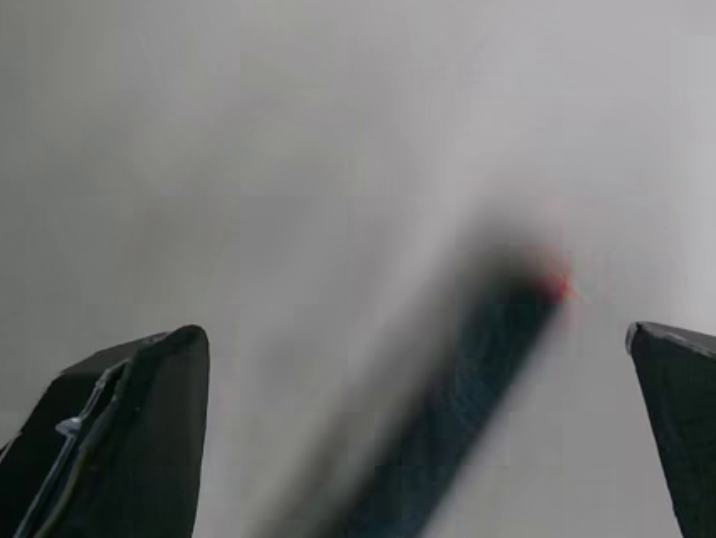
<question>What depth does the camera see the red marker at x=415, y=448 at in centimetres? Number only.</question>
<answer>15.5</answer>
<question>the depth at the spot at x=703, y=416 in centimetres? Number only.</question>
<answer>8.3</answer>
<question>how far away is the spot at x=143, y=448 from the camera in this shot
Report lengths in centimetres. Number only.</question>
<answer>7.0</answer>
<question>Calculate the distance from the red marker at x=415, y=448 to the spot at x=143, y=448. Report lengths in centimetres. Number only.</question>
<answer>9.6</answer>
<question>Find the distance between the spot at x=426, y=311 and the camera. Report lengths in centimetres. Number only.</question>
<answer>16.8</answer>
